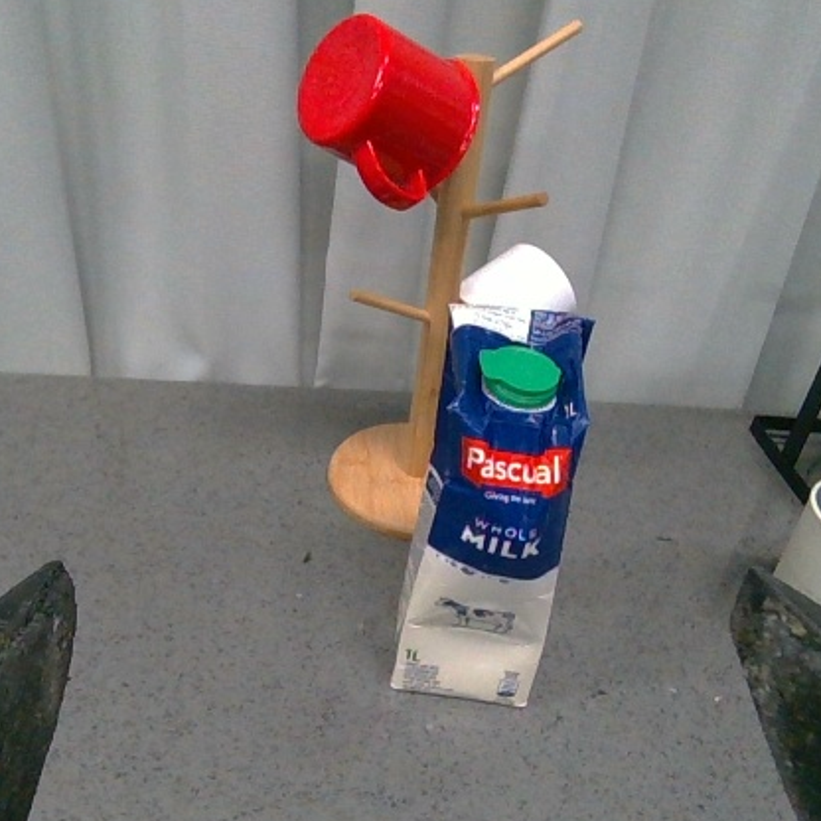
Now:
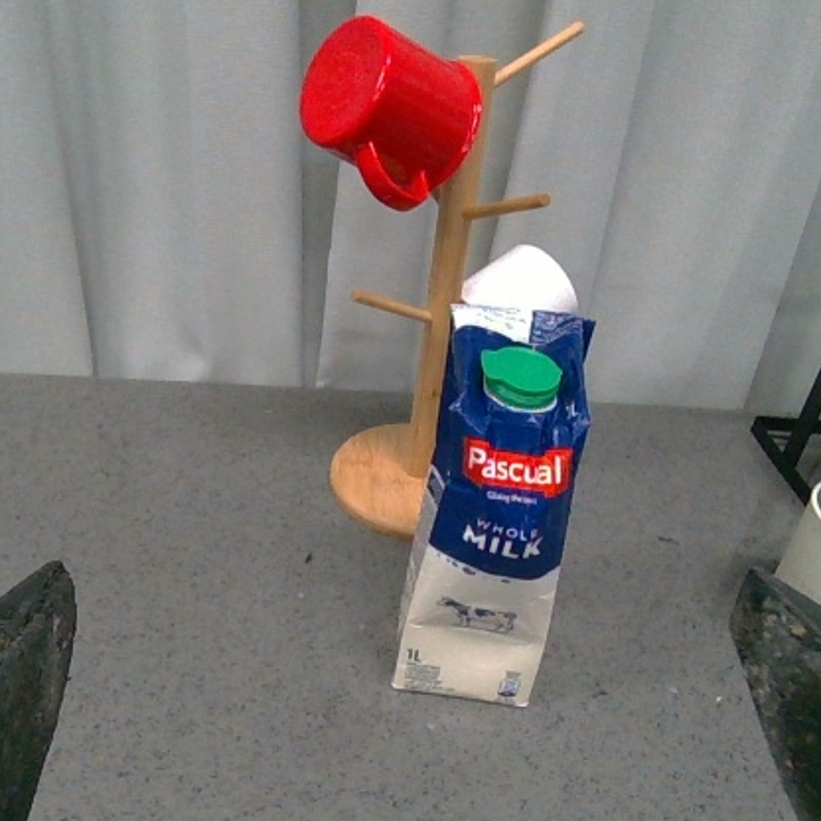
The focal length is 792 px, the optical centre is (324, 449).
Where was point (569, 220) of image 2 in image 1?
[567, 218]
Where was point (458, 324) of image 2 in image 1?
[457, 324]
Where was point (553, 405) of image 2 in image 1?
[552, 405]
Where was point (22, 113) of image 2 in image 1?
[19, 112]
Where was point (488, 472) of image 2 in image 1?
[486, 472]
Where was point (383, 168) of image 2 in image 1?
[381, 167]
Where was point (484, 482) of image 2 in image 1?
[482, 482]
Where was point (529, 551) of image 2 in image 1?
[528, 551]
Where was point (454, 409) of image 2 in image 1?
[453, 408]
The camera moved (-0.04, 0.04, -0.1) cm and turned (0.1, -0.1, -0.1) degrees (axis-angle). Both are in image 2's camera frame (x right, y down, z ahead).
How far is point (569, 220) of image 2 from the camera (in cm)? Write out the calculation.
Same point in image 1: (567, 218)
Lens distortion: small
With the camera's turn undone = (567, 218) rotated by (-0.1, 0.1, 0.1) degrees = (569, 220)
Shift in x = 569 − 569 = 0 px, too small to triangulate
Depth by eye ≈ 60.6 cm
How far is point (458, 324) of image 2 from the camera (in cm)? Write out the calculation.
Same point in image 1: (457, 324)
Lens distortion: small
With the camera's turn undone = (457, 324) rotated by (-0.1, 0.1, 0.1) degrees = (459, 326)
Shift in y = 326 − 324 = 2 px, too small to triangulate
Depth by eye ≈ 35.7 cm
